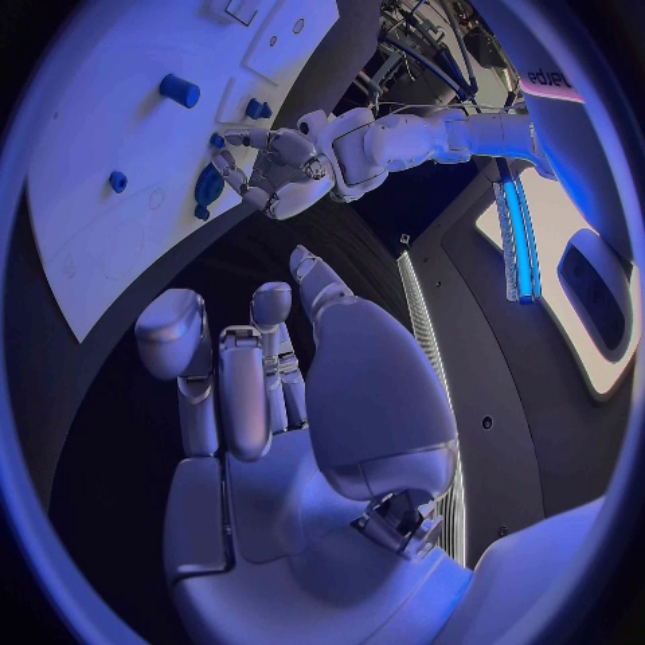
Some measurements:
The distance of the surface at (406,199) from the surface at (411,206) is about 14 centimetres.
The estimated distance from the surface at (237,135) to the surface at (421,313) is 242 centimetres.
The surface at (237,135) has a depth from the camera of 18 centimetres.
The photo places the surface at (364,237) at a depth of 227 centimetres.
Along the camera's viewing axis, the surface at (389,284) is 213 centimetres out.
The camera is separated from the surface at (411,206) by 260 centimetres.
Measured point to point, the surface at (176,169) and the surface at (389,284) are 226 centimetres apart.
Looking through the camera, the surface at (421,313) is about 211 centimetres away.
